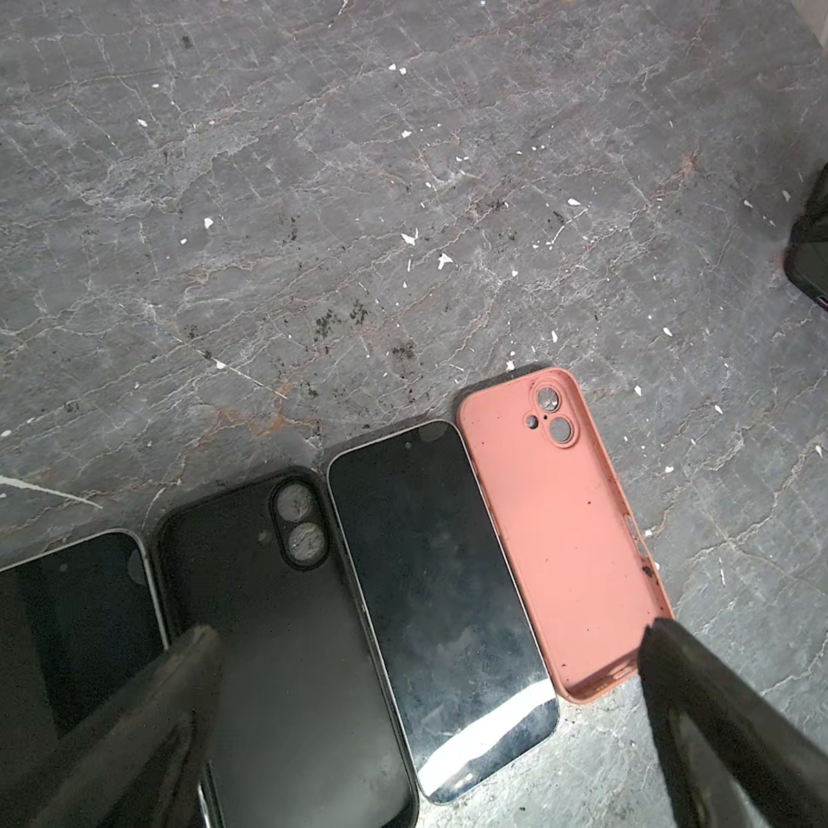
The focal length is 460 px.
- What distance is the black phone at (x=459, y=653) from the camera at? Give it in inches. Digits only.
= 8.6
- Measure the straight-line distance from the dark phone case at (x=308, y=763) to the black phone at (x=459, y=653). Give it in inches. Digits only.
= 3.0
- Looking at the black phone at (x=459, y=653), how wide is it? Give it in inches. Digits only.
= 2.8
